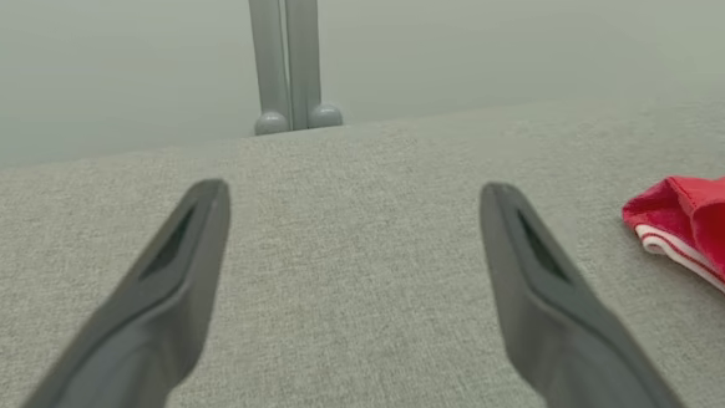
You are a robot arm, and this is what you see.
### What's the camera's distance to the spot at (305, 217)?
Maybe 30.8 centimetres.

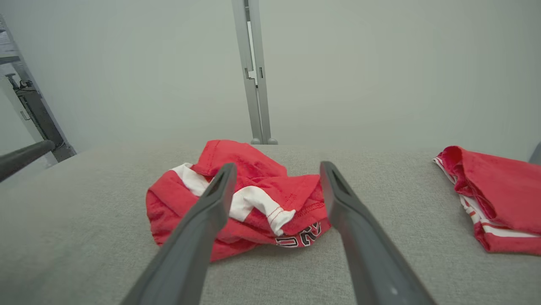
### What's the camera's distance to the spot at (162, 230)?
Maybe 23.1 centimetres.

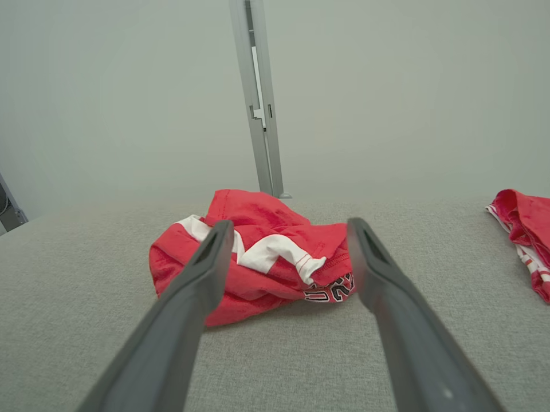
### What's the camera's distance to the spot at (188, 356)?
Maybe 7.0 centimetres.

